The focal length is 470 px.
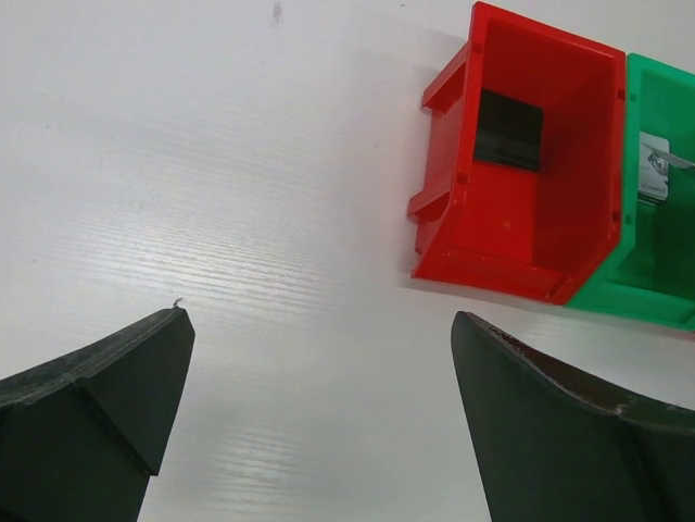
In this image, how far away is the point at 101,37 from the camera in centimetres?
31.4

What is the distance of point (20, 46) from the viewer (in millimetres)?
299

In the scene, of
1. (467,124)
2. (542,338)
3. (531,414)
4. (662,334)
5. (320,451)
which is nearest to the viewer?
(531,414)

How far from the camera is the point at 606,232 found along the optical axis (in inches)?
12.18

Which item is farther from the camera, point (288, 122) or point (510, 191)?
point (510, 191)

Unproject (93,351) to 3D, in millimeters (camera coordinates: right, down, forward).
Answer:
(-56, 20, 102)

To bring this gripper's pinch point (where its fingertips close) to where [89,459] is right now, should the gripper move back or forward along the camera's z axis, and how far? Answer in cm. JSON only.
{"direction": "back", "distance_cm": 6.1}

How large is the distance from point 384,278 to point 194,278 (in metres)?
0.133

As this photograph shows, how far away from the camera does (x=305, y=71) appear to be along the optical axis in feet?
1.149

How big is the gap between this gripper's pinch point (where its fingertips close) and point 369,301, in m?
0.191

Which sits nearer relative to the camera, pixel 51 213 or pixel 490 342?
pixel 490 342

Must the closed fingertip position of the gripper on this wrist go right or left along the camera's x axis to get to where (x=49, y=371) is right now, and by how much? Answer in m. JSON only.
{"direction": "left", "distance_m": 0.050}

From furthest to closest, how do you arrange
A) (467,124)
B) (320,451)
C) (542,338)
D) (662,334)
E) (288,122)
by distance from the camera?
(662,334) > (542,338) > (288,122) > (320,451) > (467,124)

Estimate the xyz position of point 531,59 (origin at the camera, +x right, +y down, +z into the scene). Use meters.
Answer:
(0.131, -0.143, 0.339)

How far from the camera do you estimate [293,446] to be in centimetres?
30.9

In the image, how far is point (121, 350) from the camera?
102 mm

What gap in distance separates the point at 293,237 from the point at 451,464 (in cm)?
19.7

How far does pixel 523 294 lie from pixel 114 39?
336mm

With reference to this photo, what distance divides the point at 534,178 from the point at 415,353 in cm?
17.7

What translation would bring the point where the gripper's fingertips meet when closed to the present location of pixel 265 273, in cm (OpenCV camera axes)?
(-4.7, -1.0, 17.2)

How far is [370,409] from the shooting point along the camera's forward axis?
32.7 cm

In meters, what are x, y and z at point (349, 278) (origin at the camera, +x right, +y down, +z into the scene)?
(0.001, 0.013, 0.336)

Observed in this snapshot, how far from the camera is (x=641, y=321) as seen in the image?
15.73 inches

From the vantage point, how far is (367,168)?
1.156 feet

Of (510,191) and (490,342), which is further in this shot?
(510,191)

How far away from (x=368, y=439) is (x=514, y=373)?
0.250 metres

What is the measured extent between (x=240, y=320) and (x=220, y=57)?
187 mm
